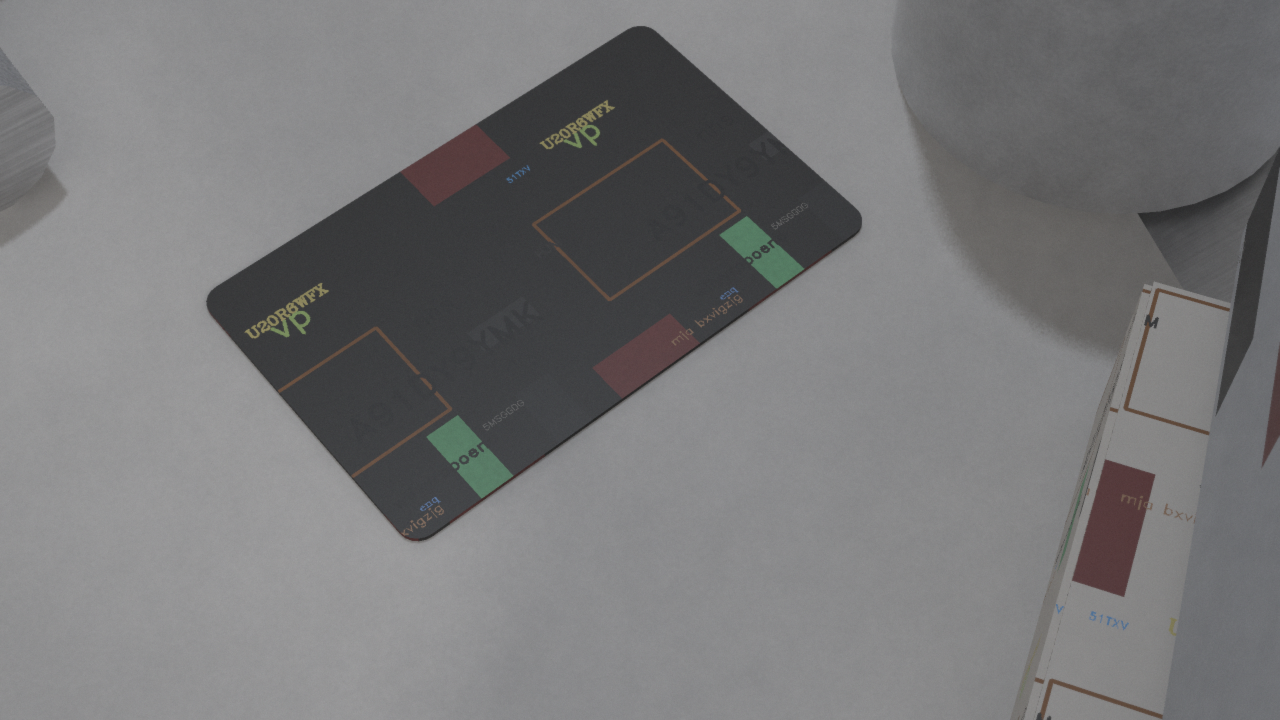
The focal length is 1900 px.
I want to know how far the card at (x=529, y=276) is from the camera.
0.283 m
How far apart, point to point, are the card at (x=529, y=276) and the spot at (x=1078, y=95)?
0.084 m
Camera distance of the spot at (x=604, y=131)?
0.298 m
The spot at (x=1078, y=95) is how far from the camera?
0.270 m
